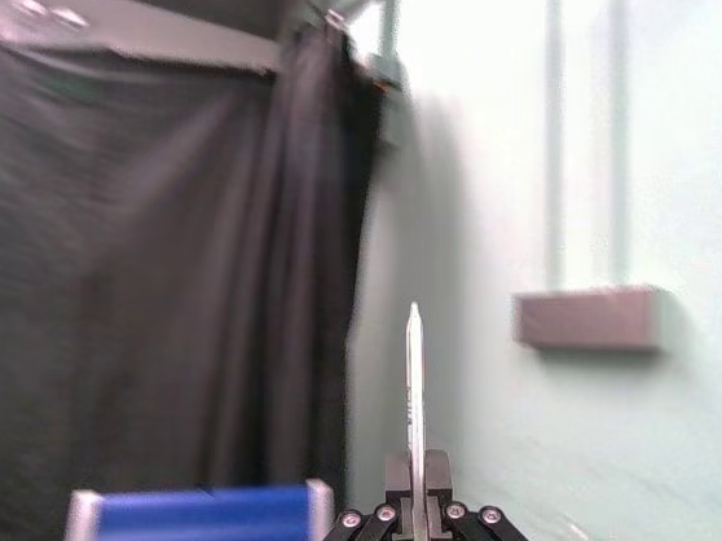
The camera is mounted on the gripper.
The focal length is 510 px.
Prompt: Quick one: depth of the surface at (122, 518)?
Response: 59.7 centimetres

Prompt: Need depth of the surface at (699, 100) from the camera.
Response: 66.6 centimetres

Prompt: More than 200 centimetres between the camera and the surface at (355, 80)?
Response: No

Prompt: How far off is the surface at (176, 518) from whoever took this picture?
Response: 61.4 centimetres

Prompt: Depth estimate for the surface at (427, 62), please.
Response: 135.5 centimetres

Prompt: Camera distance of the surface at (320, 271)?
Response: 107.4 centimetres

